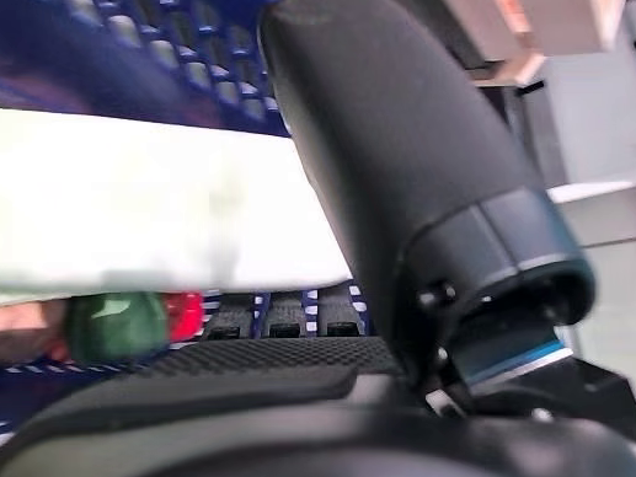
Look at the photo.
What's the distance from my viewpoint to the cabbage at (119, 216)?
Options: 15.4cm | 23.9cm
15.4cm

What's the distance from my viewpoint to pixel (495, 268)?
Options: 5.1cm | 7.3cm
5.1cm

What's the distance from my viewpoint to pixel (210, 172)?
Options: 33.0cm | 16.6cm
16.6cm

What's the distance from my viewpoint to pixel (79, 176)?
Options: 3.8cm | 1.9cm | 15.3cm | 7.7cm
15.3cm

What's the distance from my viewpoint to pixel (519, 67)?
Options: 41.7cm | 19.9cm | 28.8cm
41.7cm

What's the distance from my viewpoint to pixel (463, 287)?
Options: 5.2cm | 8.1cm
5.2cm

